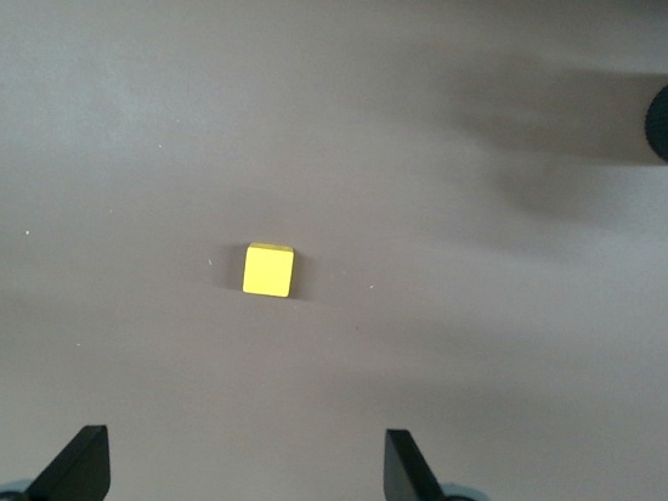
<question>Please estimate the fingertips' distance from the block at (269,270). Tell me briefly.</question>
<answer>roughly 34.5 centimetres</answer>
